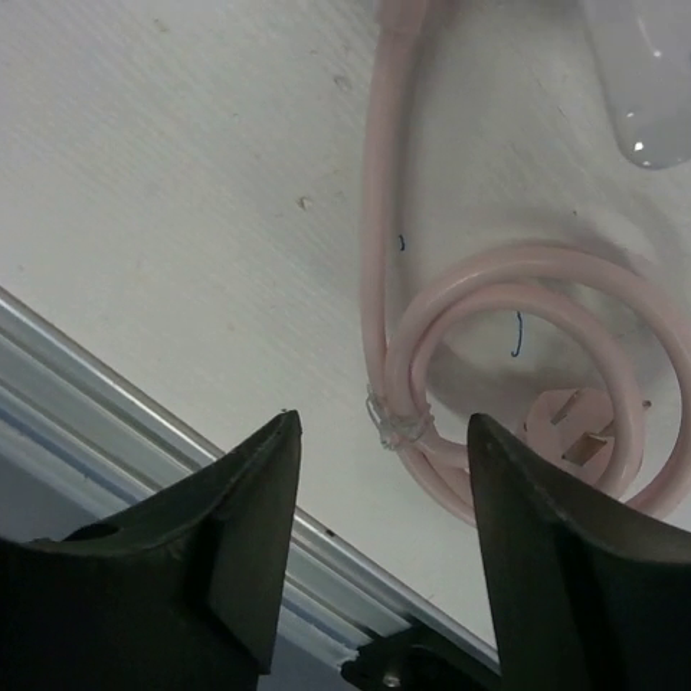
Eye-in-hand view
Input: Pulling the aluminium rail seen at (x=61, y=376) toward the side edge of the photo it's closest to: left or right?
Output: left
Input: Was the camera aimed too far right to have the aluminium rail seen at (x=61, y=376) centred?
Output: yes
